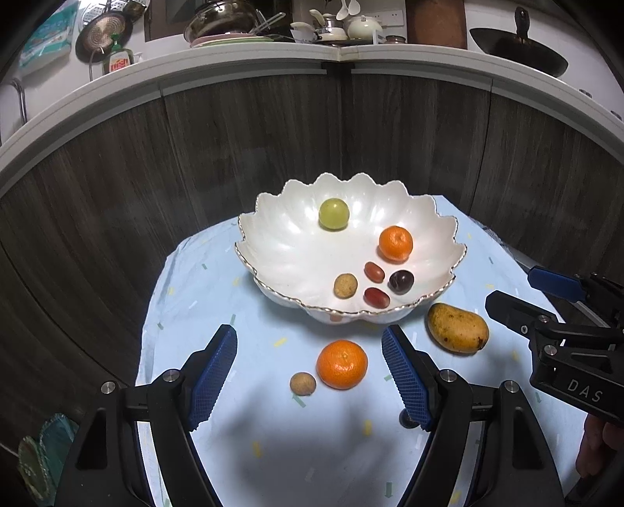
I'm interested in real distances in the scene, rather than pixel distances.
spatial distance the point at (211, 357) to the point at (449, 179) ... 54.4 centimetres
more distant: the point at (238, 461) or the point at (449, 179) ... The point at (449, 179)
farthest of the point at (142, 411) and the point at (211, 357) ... The point at (211, 357)
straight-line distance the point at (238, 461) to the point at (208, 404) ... 13.5 centimetres
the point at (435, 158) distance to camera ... 43.6 centimetres
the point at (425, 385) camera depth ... 6.9 centimetres
